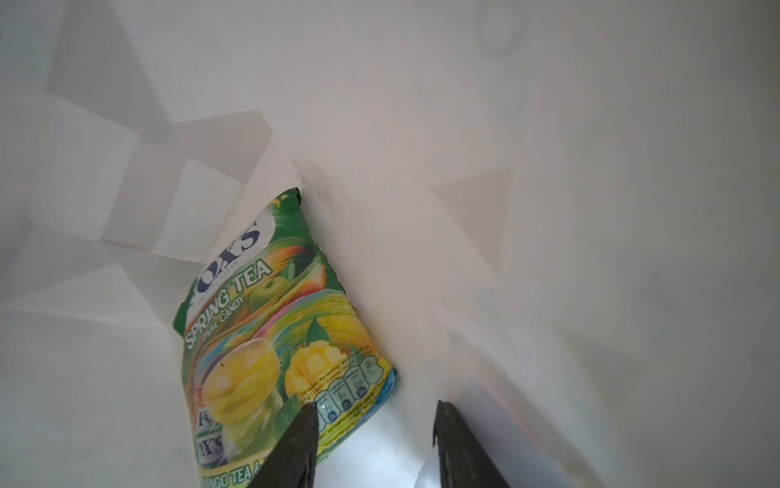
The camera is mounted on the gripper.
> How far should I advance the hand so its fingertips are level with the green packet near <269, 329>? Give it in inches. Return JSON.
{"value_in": 2.1}
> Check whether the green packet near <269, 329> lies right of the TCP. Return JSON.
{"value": false}
